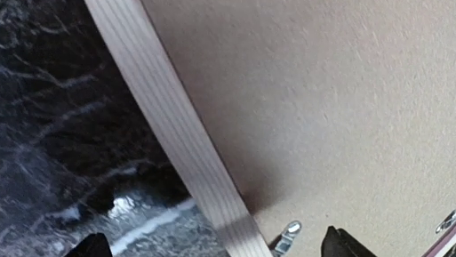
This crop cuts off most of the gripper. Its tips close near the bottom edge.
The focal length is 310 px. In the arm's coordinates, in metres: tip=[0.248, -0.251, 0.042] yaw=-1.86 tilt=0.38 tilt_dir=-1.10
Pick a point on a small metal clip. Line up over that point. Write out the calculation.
Small metal clip: pixel (284, 243)
Spot straight below the gripper: (208, 232)
Offset right in the image ≈ 0.036 m
Offset up in the image ≈ -0.020 m
Image right, in the arm's axes = (cos(yaw), sin(yaw)) = (cos(-1.86), sin(-1.86)) = (-0.285, -0.958)
Image up, in the arm's axes = (-sin(yaw), cos(yaw)) = (0.958, -0.285)
Move = offset right × image right + offset up × image up = 0.036 × (-0.285, -0.958) + (-0.020) × (0.958, -0.285) = (-0.029, -0.029) m
New position = tip + move = (0.248, -0.251) + (-0.029, -0.029) = (0.219, -0.280) m
Length of the move = √((-0.029)² + (-0.029)²) = 0.041 m
Already lined up (within 0.02 m)? 0.041 ≥ 0.02, so no
